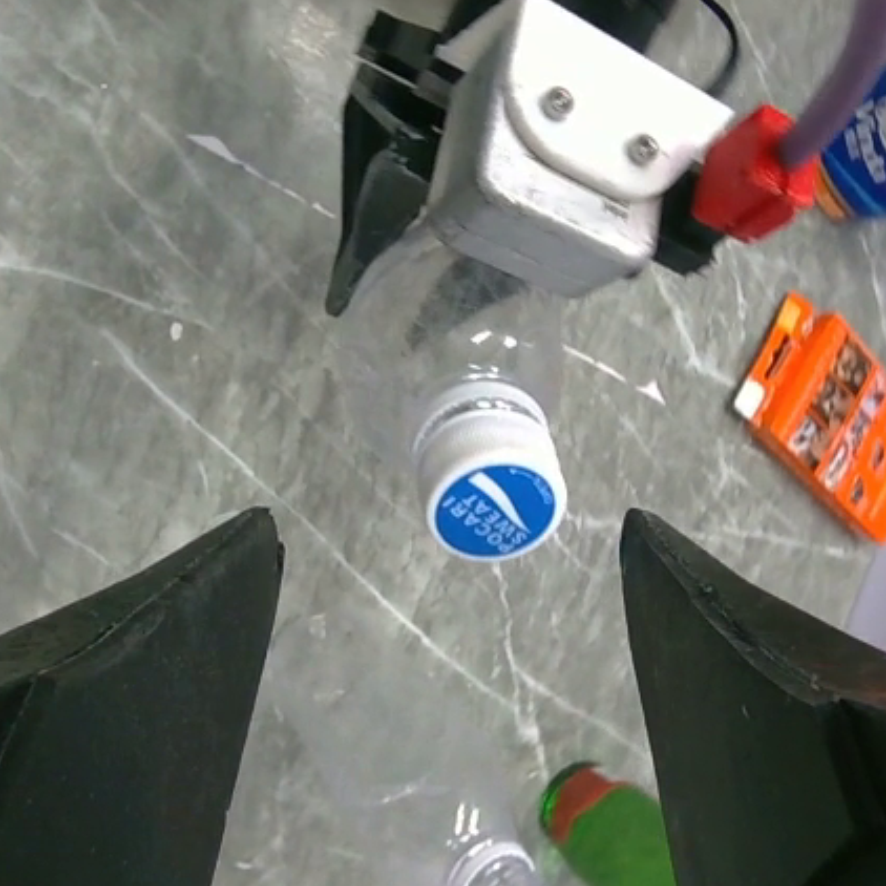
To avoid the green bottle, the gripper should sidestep left.
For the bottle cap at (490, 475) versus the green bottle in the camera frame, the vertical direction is up.
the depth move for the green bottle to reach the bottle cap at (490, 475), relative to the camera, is closer
